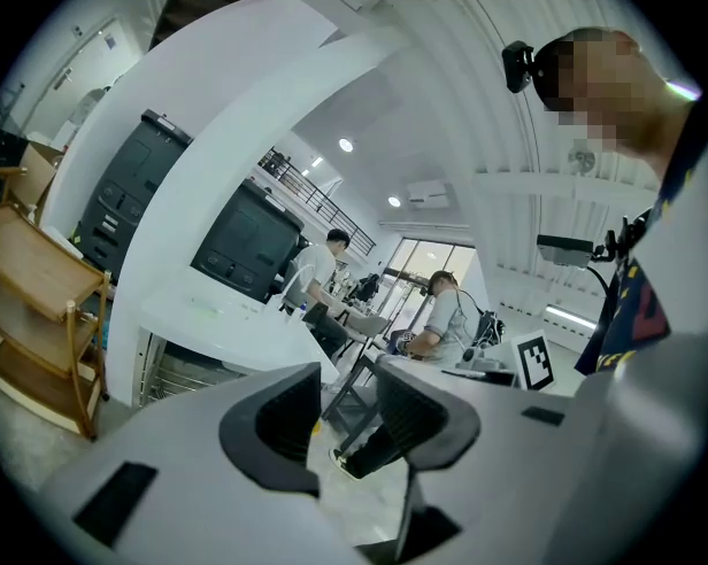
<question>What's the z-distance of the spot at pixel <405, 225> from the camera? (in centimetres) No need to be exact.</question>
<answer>I'd say 684 centimetres.</answer>
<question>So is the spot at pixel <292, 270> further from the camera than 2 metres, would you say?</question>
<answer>no</answer>
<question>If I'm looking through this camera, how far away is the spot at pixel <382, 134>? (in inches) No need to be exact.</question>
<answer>Somewhere near 151 inches.</answer>
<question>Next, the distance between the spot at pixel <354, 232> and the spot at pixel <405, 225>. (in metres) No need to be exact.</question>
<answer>The distance is about 2.13 metres.</answer>
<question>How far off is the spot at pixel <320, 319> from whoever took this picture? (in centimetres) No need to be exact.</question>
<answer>134 centimetres from the camera.</answer>
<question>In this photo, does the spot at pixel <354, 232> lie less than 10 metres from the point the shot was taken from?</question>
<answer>yes</answer>
